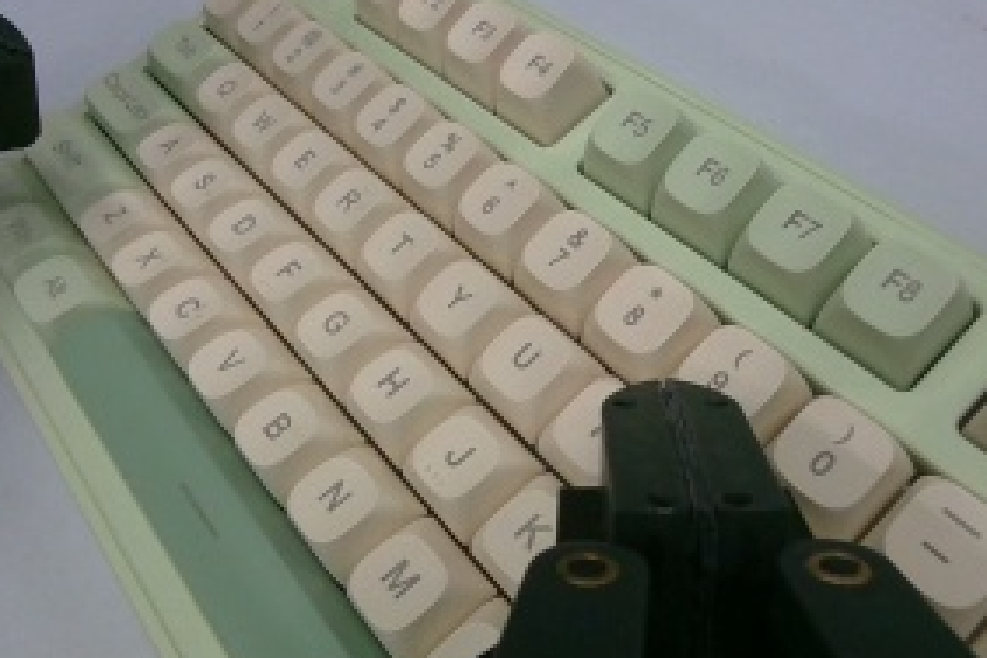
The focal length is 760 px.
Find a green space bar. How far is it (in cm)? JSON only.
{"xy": [271, 600], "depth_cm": 11.7}
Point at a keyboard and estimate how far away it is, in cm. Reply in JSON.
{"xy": [379, 225], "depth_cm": 15.0}
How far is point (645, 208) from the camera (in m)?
0.142
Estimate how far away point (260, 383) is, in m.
0.137
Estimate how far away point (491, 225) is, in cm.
14.0
